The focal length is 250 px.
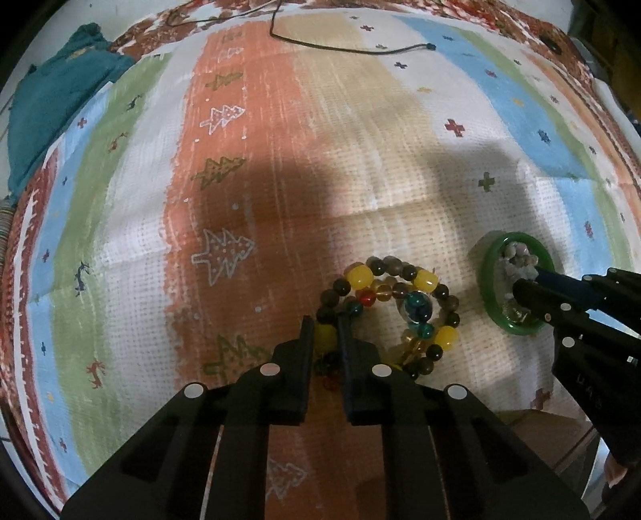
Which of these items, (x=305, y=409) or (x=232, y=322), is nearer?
(x=305, y=409)

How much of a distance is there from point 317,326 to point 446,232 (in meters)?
0.097

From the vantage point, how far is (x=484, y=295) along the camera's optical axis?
0.430ft

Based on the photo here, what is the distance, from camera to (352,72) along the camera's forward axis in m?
0.187

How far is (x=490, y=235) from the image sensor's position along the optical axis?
0.140 m

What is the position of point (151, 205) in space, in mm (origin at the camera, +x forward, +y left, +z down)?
(147, 129, -44)

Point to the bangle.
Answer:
[490, 296]

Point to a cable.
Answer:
(341, 48)

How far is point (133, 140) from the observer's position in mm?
173

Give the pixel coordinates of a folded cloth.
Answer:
(52, 108)

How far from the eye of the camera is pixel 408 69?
0.623 ft

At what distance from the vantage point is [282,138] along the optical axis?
6.41 inches

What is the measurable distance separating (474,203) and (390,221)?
0.067 meters

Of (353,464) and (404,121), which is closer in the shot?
(353,464)

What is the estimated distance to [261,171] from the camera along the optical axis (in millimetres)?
154

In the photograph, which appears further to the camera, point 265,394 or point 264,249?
point 264,249

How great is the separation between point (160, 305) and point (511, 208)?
0.253m

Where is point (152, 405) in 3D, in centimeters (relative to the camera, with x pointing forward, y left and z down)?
(10.9, 11.1, 9.1)

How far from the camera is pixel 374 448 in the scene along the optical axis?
107mm

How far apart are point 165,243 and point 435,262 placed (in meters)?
0.173
